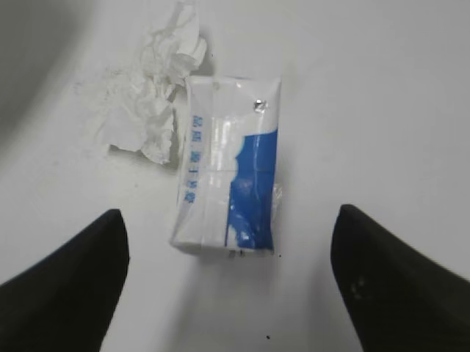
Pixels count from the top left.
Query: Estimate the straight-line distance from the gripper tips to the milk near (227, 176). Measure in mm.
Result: 22 millimetres.
